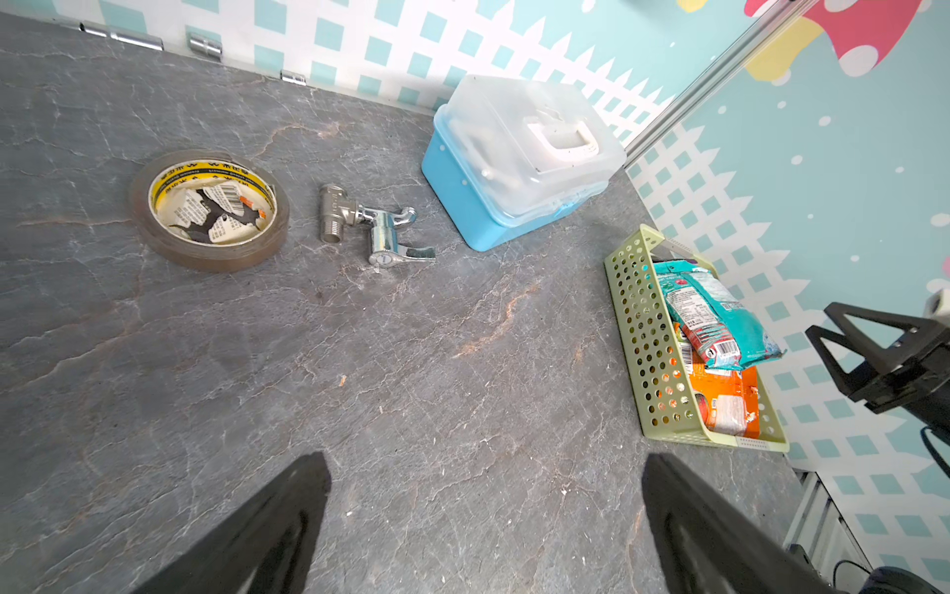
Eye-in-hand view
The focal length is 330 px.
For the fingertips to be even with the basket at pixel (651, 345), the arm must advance 30.5 centimetres.
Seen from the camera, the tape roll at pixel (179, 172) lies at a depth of 26.6 centimetres.
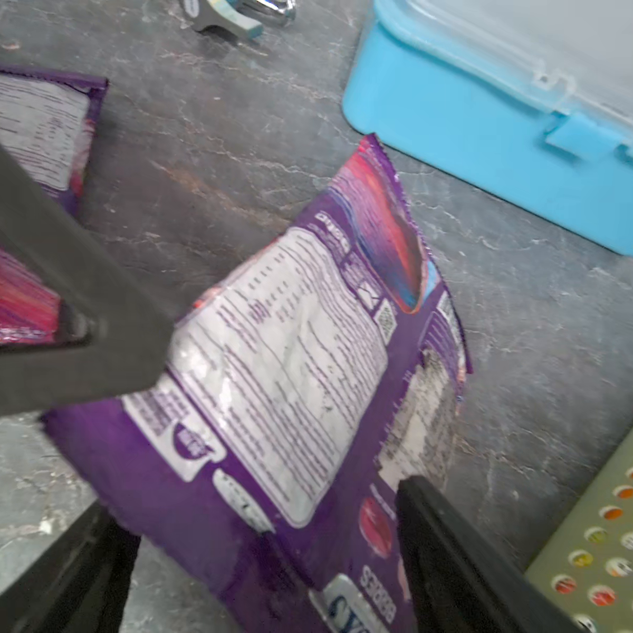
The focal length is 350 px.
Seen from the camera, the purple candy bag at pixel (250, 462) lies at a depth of 8.5 centimetres.
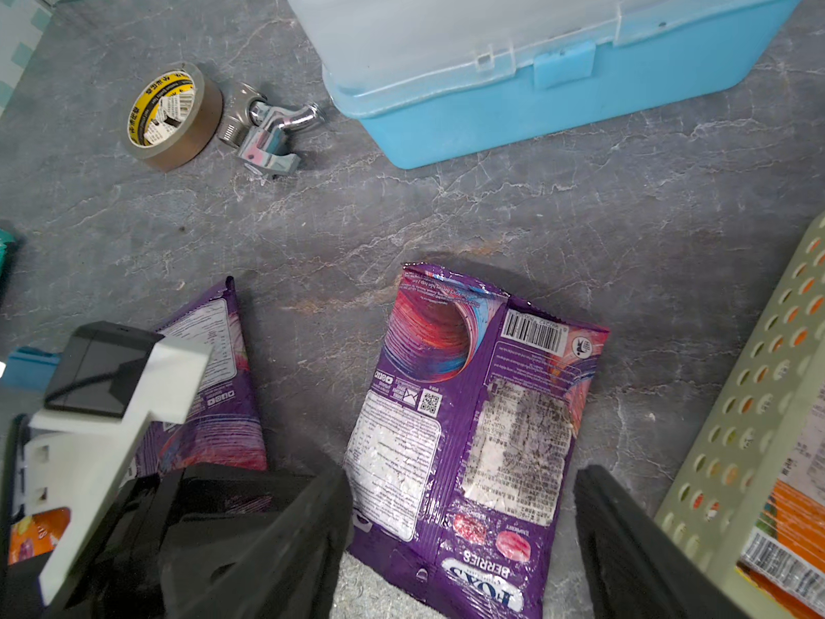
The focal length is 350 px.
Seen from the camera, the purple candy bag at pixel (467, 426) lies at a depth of 19.2 centimetres.
